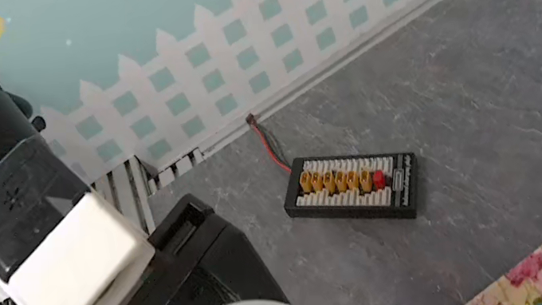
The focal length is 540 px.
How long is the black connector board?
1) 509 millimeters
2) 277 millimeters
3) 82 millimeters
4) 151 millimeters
4
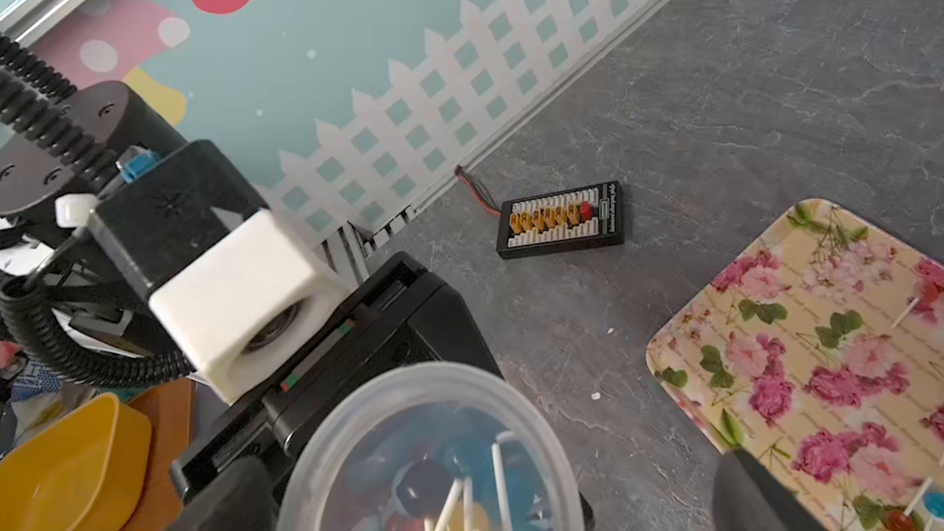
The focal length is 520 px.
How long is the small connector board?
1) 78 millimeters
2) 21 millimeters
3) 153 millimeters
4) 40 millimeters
3
